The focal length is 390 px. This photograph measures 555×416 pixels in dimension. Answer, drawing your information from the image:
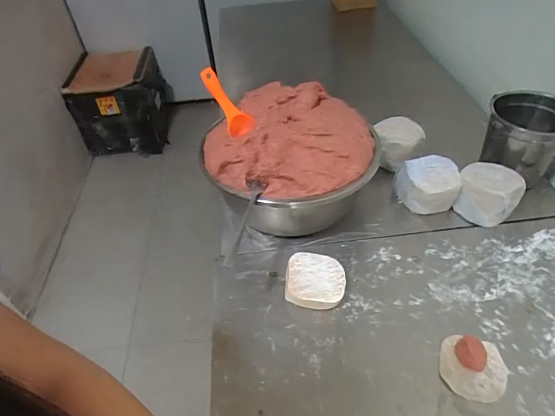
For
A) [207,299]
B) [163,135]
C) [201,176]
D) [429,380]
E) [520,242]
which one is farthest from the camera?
[163,135]

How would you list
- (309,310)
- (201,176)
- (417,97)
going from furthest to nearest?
(201,176) > (417,97) > (309,310)

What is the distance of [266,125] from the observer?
22.66 inches

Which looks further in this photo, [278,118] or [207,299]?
[207,299]

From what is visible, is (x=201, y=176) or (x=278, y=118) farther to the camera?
(x=201, y=176)

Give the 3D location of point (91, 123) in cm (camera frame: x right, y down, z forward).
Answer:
(-100.1, -45.6, 211.5)

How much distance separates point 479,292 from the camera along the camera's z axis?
0.570m

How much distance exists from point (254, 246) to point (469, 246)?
34.5 cm

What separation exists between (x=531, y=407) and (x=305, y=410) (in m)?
0.263

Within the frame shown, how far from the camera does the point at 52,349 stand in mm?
317

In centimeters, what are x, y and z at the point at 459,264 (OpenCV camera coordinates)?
(27.8, 8.5, 60.1)

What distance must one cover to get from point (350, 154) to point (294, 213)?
11.9 centimetres

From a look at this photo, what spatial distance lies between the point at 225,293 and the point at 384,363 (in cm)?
24.3

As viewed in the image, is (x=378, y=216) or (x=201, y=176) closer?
(x=378, y=216)

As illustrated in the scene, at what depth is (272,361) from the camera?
513 millimetres

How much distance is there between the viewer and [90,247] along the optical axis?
188.6 cm

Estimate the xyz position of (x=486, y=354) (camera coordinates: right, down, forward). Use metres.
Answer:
(0.266, 0.187, 0.502)

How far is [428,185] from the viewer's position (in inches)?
24.85

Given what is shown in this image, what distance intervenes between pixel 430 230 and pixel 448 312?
148mm

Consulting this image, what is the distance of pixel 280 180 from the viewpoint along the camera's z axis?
1.809ft

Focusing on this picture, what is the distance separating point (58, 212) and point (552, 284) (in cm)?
196.8

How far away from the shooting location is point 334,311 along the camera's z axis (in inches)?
22.07

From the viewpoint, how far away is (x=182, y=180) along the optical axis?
6.072 ft
